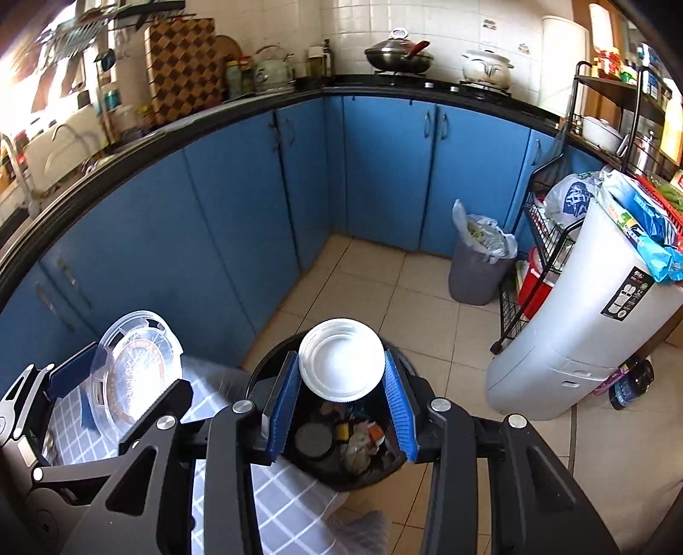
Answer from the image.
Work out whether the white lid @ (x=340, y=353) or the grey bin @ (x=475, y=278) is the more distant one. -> The grey bin
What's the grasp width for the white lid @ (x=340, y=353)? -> 4.0 cm
